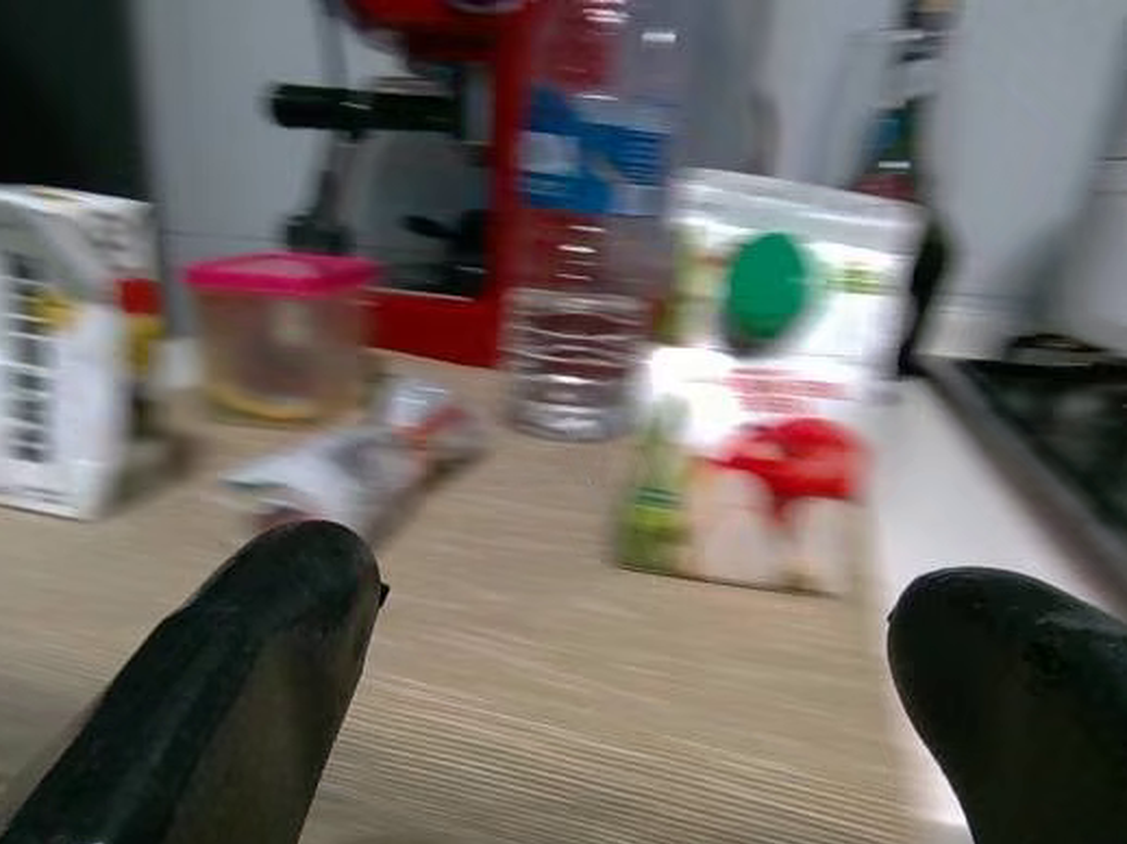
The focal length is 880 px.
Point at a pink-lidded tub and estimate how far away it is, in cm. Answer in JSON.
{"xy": [283, 316], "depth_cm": 36.5}
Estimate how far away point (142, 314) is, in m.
0.272
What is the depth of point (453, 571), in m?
0.256
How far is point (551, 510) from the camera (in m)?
0.310
